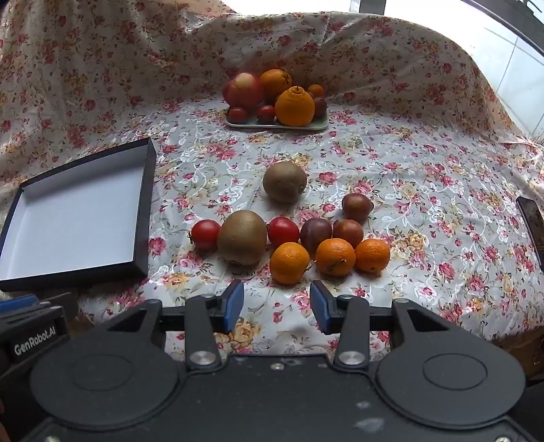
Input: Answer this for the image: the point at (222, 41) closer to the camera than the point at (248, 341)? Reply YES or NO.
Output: NO
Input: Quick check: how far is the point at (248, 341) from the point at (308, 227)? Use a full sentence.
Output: The direct distance between the point at (248, 341) and the point at (308, 227) works out to 5.3 in.
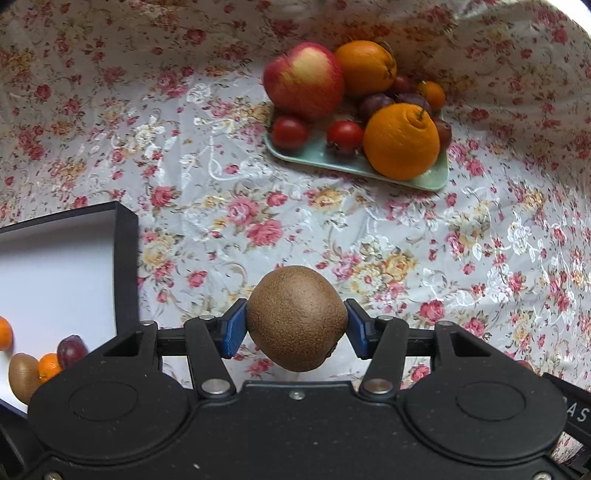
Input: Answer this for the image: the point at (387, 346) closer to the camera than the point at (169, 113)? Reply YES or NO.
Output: YES
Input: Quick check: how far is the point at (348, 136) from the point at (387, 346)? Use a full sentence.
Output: The direct distance between the point at (348, 136) and the point at (387, 346) works out to 7.7 in.
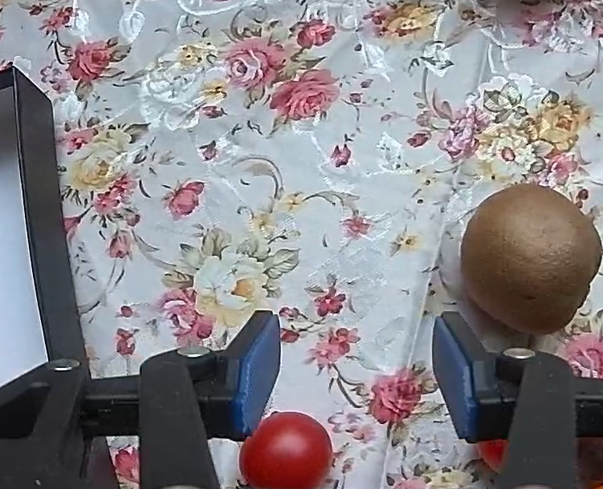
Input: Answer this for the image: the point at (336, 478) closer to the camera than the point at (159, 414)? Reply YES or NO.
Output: NO
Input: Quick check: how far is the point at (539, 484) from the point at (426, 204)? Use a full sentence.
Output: The direct distance between the point at (539, 484) and the point at (426, 204) works out to 7.4 in.
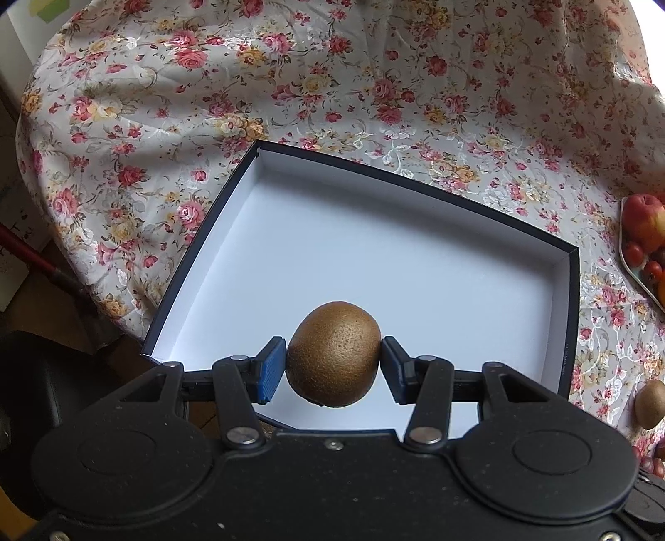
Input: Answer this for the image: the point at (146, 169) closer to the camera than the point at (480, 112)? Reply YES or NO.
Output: YES
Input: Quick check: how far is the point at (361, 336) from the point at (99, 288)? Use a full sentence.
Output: The direct distance between the point at (361, 336) and the point at (99, 288) works out to 10.6 in.
